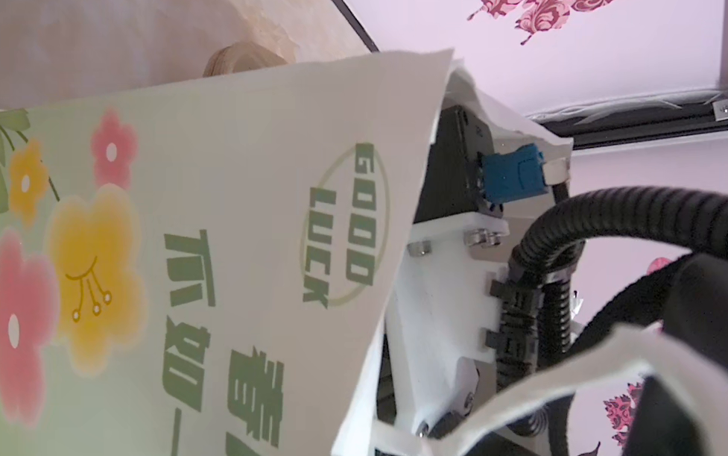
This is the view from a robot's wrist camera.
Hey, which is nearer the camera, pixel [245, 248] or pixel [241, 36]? Pixel [245, 248].
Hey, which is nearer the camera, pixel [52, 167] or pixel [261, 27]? Pixel [52, 167].
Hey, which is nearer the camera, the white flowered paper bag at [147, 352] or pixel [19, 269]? The white flowered paper bag at [147, 352].
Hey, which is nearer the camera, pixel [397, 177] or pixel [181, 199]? Pixel [397, 177].
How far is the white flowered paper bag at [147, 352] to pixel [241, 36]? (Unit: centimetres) 37.6 centimetres.
